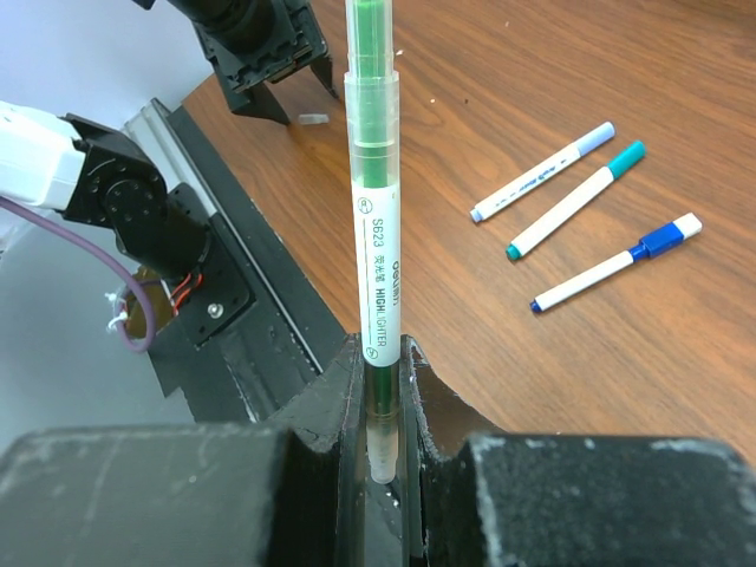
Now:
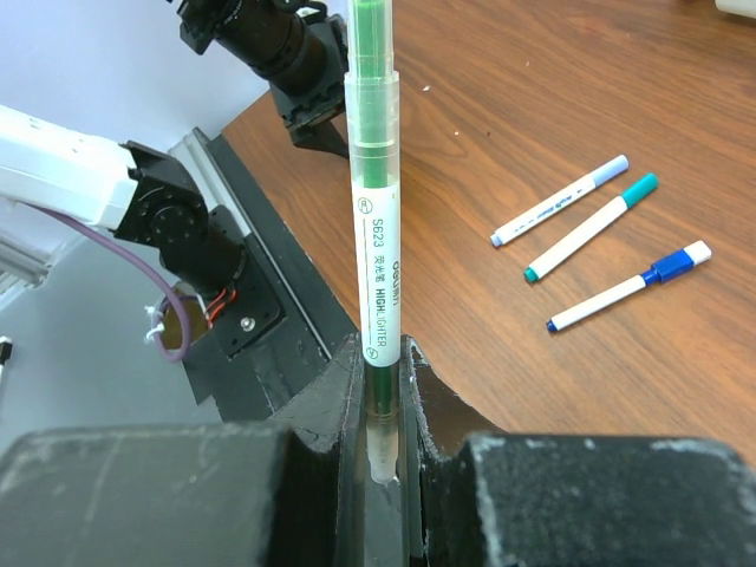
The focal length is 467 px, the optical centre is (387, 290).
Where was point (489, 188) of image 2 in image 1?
[468, 159]
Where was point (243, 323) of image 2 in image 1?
[211, 309]
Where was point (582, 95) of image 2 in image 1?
[565, 57]
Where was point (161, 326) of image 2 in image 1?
[124, 314]
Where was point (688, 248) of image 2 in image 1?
[677, 221]
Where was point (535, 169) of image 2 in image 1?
[516, 138]
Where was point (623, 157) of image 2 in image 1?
[608, 124]
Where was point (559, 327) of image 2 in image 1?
[543, 307]
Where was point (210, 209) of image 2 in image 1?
[172, 187]
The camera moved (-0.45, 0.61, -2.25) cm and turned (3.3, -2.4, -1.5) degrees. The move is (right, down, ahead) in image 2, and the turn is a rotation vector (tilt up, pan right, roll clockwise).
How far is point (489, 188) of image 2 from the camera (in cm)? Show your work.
Match in image 1: (468, 159)
Lens distortion: small
Corrected for the turn = (468, 159) rotated by (-3.3, 2.4, 1.5) degrees = (490, 189)
Parallax in x = 490 - 489 = 1 px, too small to triangulate
Depth by eye ≈ 41.8 cm
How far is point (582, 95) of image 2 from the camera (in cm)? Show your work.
Match in image 1: (565, 57)
Lens distortion: small
Corrected for the turn = (565, 57) rotated by (-3.3, 2.4, 1.5) degrees = (588, 91)
Parallax in x = 588 - 582 = 6 px, too small to triangulate
Depth by eye ≈ 42.3 cm
